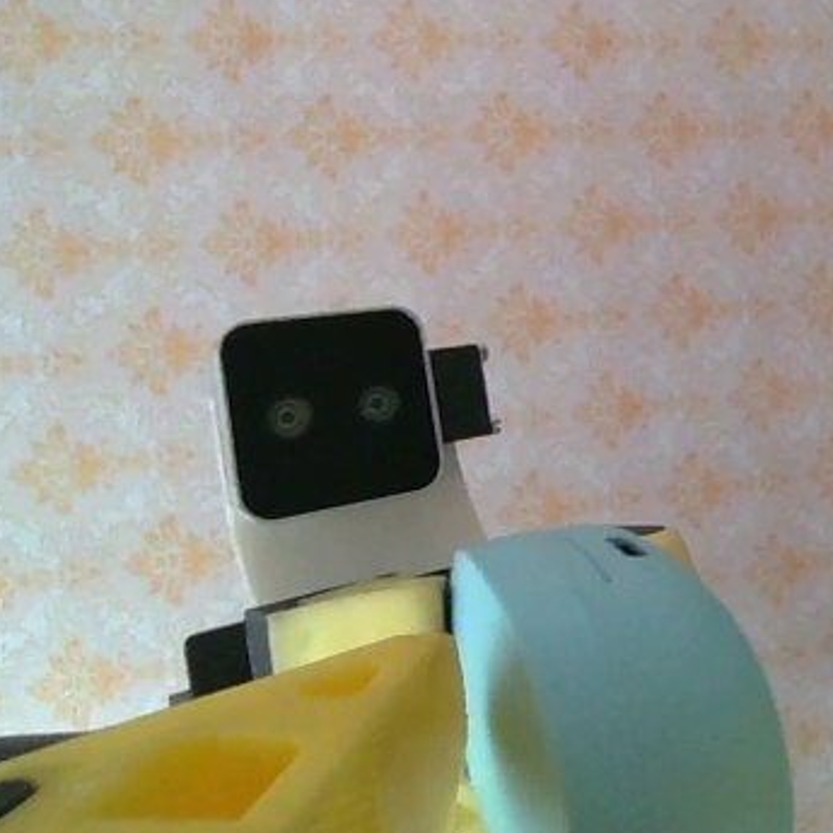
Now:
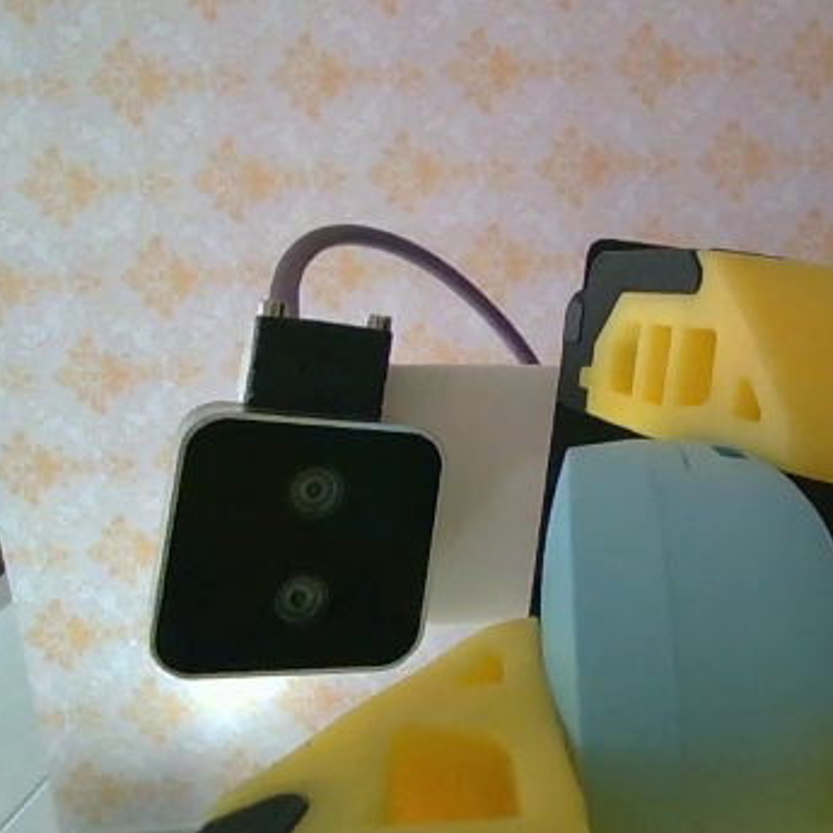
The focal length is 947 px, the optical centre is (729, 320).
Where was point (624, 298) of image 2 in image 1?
moved
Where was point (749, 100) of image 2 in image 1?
hidden
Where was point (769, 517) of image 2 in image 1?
moved
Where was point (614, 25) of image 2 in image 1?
[306, 298]
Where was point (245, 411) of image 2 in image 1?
moved
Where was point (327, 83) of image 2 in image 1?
out of view
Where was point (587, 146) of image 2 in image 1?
hidden
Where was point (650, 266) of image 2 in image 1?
moved
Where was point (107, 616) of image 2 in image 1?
out of view
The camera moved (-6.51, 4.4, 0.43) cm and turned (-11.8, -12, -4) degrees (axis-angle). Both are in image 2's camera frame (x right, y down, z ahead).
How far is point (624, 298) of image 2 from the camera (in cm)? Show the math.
In image 1: it moved, so can't triangulate
Depth by eye ≈ 14.9 cm
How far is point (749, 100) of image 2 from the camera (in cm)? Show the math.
In image 1: hidden, so can't triangulate
Depth by eye ≈ 70.9 cm
